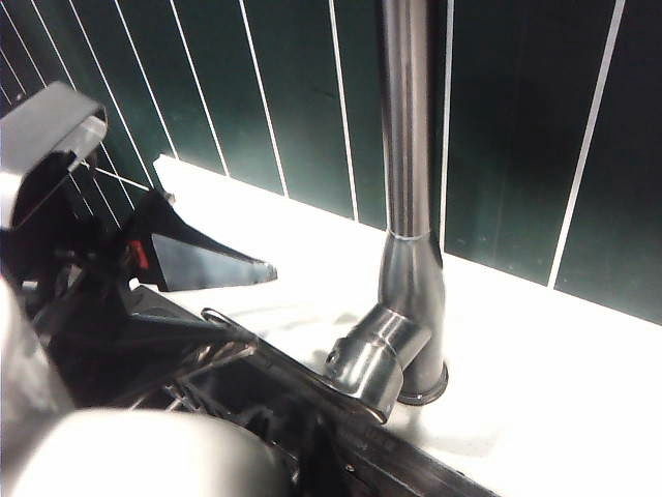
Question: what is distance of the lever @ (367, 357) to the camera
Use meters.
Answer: Approx. 0.256 meters

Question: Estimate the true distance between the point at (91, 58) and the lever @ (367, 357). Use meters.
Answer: Approx. 0.440 meters

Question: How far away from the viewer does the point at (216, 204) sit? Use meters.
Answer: Approx. 0.482 meters

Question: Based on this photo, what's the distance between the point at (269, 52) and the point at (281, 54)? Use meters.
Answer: Approx. 0.013 meters

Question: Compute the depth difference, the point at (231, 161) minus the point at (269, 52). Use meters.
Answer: Approx. 0.107 meters

